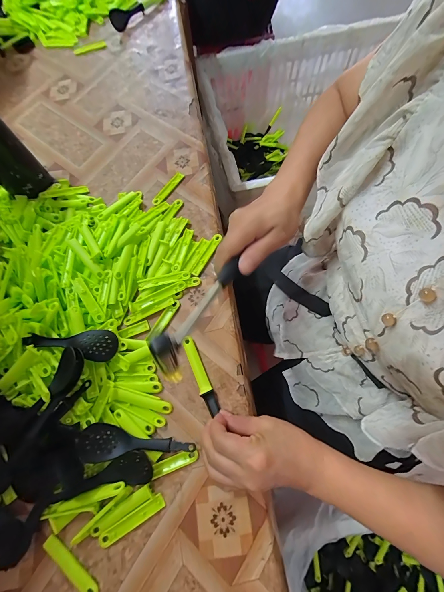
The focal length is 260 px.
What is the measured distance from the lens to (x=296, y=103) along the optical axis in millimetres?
1145

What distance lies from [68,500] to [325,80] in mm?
1519

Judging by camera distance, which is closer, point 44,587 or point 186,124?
point 44,587

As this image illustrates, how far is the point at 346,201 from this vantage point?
24.6 centimetres

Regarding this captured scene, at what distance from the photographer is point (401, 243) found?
0.212 meters

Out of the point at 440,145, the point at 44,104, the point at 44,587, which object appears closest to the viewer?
the point at 440,145

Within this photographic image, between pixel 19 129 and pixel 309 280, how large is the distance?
0.647 m

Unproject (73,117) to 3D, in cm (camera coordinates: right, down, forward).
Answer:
(-30.3, -36.4, 53.7)

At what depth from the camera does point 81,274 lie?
15.00 inches

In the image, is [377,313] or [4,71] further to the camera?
[4,71]

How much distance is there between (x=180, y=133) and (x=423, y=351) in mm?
518

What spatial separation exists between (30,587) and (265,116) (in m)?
1.439

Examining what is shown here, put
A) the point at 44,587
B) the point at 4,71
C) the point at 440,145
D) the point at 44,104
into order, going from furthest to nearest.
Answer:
the point at 4,71 → the point at 44,104 → the point at 44,587 → the point at 440,145

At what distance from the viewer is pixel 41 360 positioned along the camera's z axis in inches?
12.79

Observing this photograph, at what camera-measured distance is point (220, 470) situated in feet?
0.867

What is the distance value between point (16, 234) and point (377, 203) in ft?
1.580

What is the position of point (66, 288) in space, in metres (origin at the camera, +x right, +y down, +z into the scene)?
(-0.217, -0.010, 0.367)

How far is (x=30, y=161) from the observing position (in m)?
0.428

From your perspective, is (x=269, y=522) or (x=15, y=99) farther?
(x=15, y=99)

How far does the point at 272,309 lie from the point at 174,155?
0.338 metres

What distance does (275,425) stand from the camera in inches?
11.08

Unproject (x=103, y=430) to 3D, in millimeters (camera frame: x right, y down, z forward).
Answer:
(-141, 159, 312)

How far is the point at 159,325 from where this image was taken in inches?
14.44
